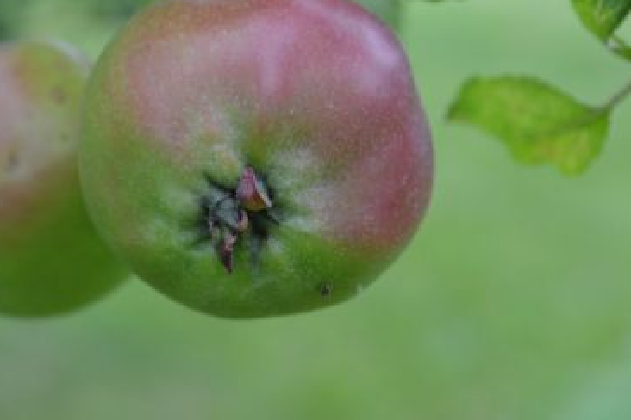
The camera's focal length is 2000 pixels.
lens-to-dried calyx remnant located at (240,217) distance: 32 centimetres.
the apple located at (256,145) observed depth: 32 centimetres.
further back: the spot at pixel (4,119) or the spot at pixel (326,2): The spot at pixel (4,119).
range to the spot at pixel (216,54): 33 centimetres.
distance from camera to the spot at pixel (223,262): 32 centimetres.
